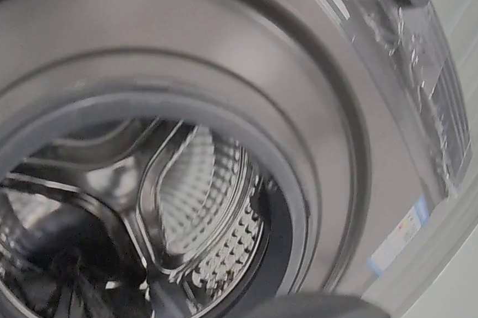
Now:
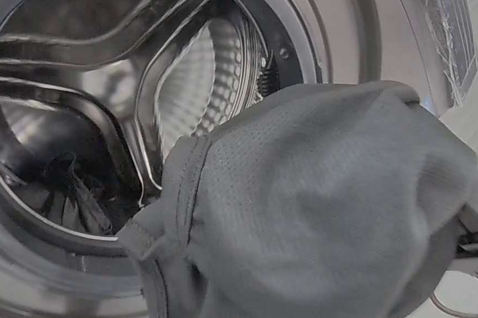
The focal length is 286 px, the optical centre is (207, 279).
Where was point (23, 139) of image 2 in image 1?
[33, 225]
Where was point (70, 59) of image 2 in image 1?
[74, 158]
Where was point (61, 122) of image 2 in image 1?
[67, 213]
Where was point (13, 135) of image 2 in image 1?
[23, 222]
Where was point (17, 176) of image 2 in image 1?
[29, 261]
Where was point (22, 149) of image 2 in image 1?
[33, 235]
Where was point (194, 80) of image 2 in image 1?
[195, 172]
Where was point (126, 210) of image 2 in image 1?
[131, 298]
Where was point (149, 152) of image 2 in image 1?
[151, 237]
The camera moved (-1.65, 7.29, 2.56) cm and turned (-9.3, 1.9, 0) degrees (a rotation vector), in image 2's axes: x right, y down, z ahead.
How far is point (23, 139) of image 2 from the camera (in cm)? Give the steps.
Match in image 1: (33, 225)
Lens distortion: too large to triangulate
Depth by eye ~ 39.8 cm
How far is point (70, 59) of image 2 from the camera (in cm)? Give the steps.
Match in image 1: (74, 158)
Lens distortion: too large to triangulate
Depth by eye ~ 32.6 cm
